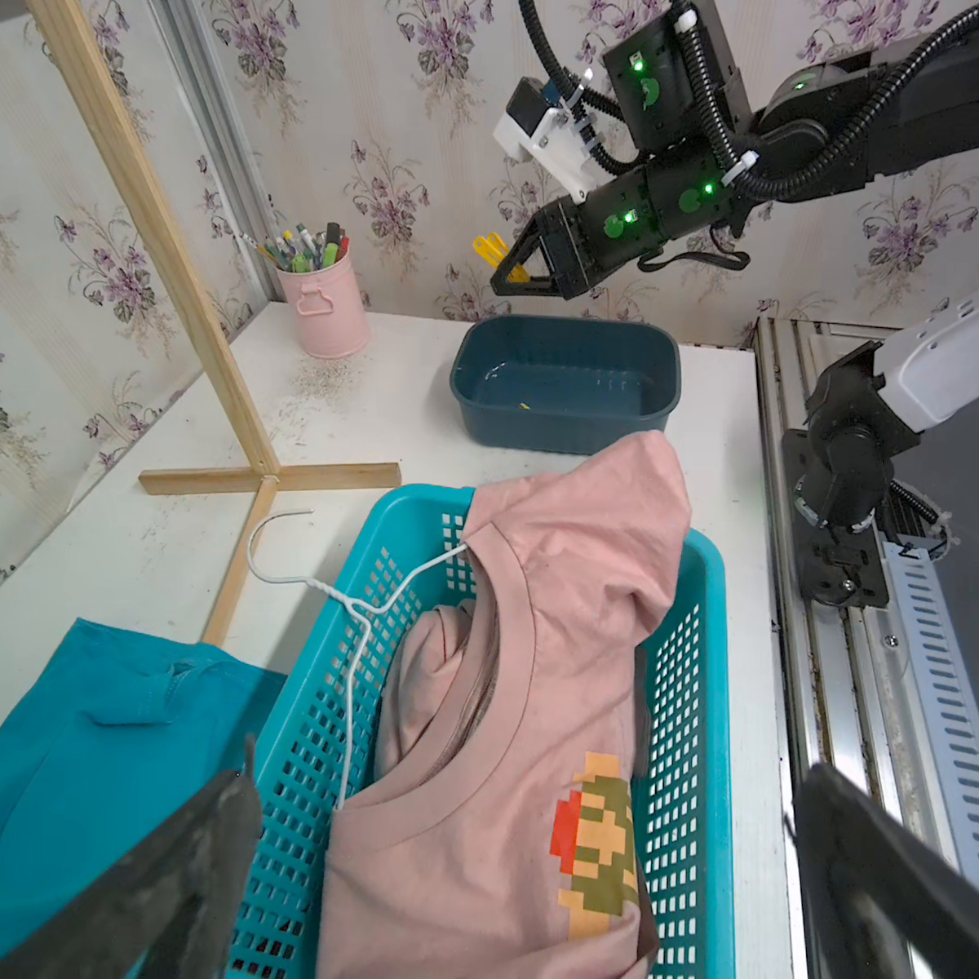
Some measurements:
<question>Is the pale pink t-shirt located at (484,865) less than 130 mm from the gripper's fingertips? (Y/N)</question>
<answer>N</answer>
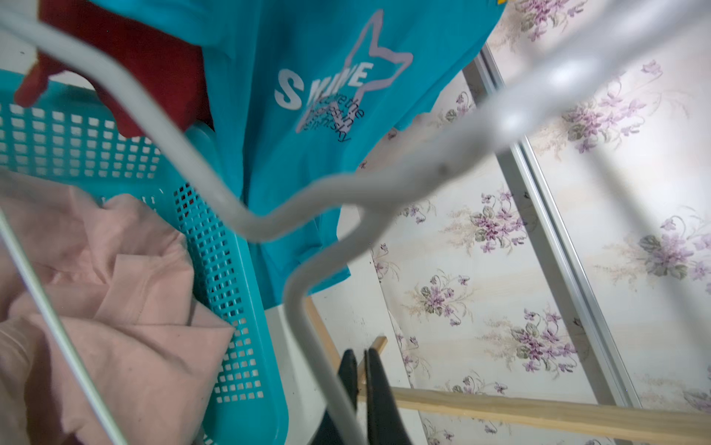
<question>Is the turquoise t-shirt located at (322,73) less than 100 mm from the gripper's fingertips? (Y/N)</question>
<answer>N</answer>
